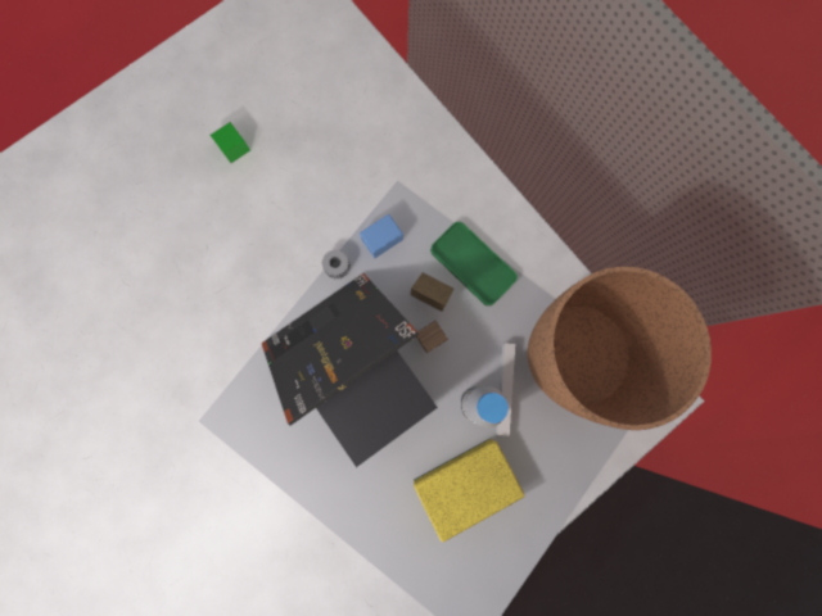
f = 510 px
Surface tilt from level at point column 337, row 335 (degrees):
50
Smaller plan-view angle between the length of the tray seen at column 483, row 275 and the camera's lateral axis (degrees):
45
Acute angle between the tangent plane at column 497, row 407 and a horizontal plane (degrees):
0
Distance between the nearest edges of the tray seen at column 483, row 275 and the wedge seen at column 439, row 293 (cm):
1.1
